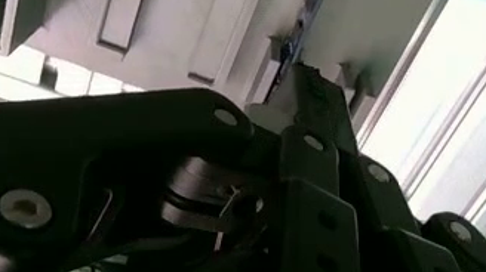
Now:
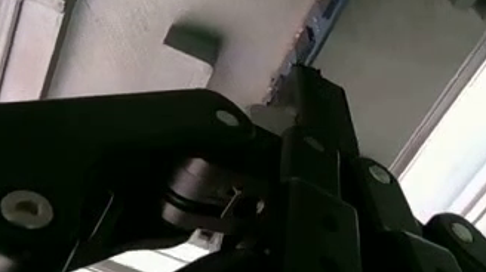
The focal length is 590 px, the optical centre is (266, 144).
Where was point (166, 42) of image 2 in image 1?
out of view
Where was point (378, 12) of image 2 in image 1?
out of view
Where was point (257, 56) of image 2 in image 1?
out of view
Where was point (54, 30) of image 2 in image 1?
out of view
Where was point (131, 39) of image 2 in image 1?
out of view
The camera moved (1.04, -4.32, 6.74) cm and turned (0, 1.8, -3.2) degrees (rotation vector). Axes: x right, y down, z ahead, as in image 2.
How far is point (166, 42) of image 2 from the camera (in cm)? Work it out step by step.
Same point in image 1: out of view, so can't triangulate
Estimated depth ≈ 17.9 cm
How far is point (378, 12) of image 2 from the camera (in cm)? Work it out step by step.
Same point in image 1: out of view, so can't triangulate
Estimated depth ≈ 18.2 cm
